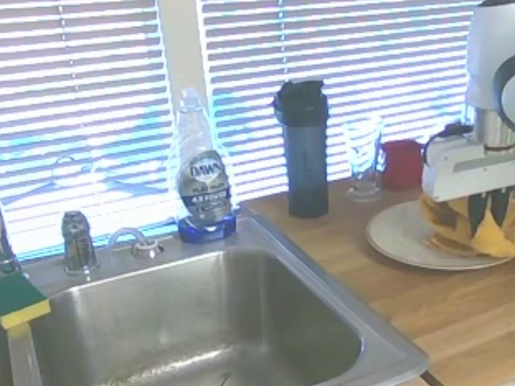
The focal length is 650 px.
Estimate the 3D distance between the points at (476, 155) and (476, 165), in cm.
1.4
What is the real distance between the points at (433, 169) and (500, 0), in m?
0.222
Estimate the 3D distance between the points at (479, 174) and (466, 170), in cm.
2.2
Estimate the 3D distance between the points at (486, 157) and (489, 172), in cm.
2.3
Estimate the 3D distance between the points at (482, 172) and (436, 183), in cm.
6.9
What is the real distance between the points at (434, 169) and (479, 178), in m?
0.072
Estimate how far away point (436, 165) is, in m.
0.860
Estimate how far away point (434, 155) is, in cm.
86.1
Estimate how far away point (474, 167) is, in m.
0.881
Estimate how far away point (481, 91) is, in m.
0.825
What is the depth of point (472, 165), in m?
0.881
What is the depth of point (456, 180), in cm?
88.2
